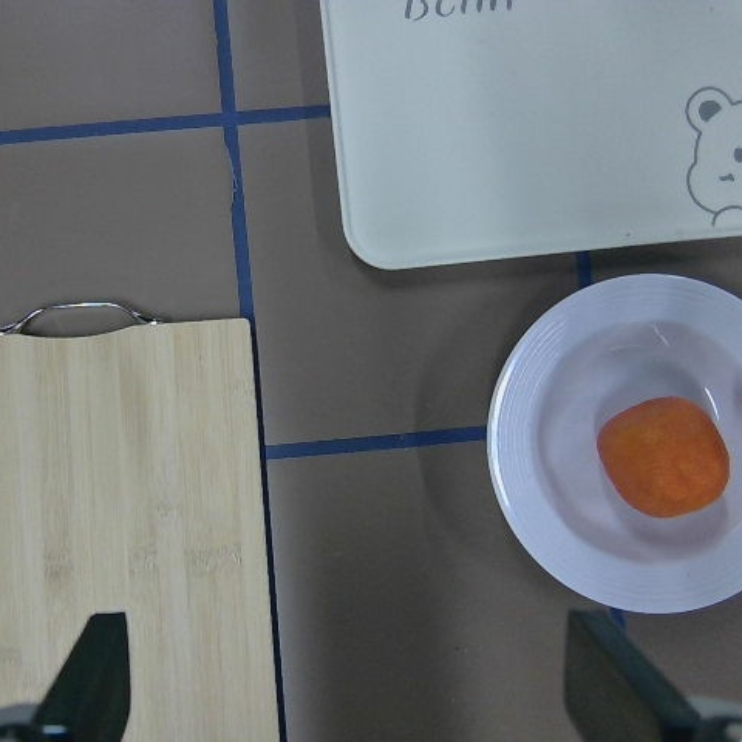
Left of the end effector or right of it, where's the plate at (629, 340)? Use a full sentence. For alignment with the plate at (629, 340), the direction of travel is right.
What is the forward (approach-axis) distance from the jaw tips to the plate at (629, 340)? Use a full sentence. Looking down the gripper's axis, the fingertips are behind the plate at (629, 340) by 340mm.
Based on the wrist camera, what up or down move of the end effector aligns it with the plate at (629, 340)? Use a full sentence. On the wrist cam picture, the plate at (629, 340) is away from where the fingers aim, vertically, by 42mm up.
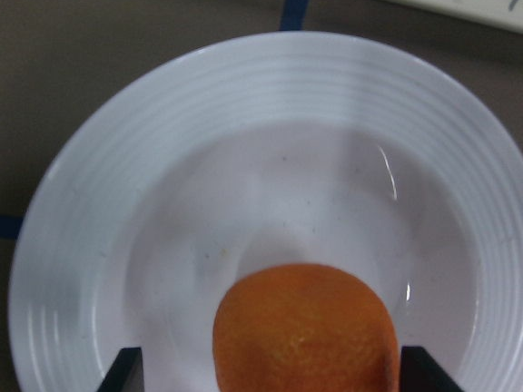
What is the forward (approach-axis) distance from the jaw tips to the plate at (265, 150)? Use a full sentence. Looking down the gripper's axis, the fingertips are behind the plate by 15mm.
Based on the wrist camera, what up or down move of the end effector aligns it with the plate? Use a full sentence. On the wrist cam picture, the plate is away from where the fingers aim, vertically, by 79mm up.
